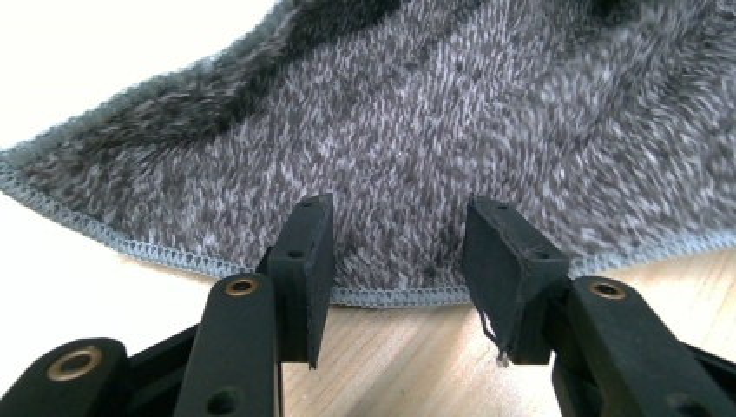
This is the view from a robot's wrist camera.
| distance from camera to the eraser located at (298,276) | no eraser in view |
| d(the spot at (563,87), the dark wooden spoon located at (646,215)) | no dark wooden spoon visible |
